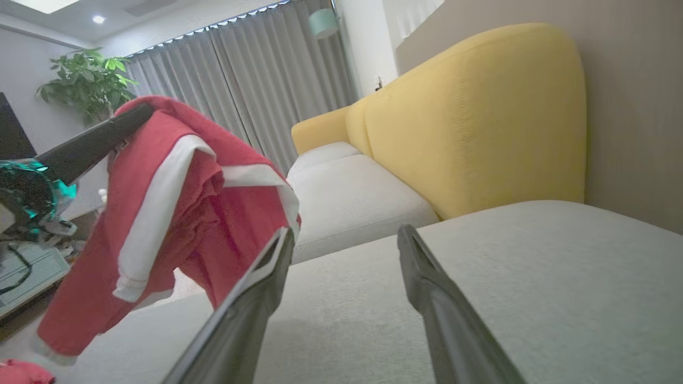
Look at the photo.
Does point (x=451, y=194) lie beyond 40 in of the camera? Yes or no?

No

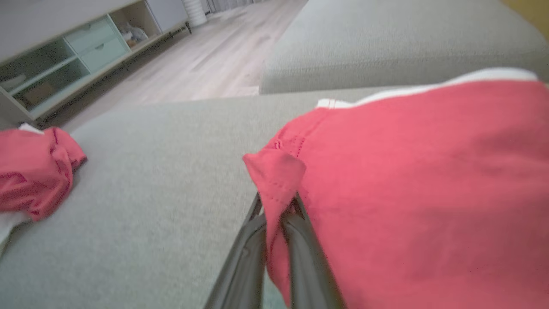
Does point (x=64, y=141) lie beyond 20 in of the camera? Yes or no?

No

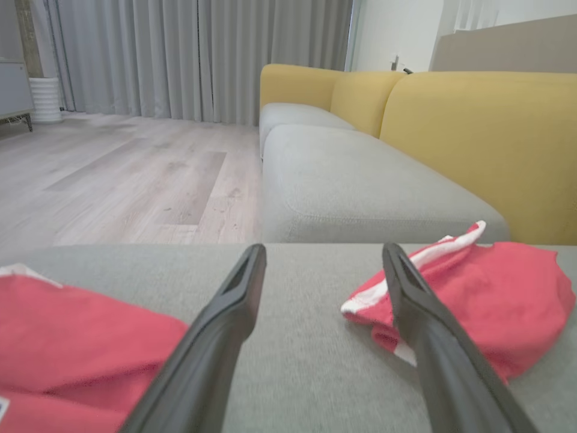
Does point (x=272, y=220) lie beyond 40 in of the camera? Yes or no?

No

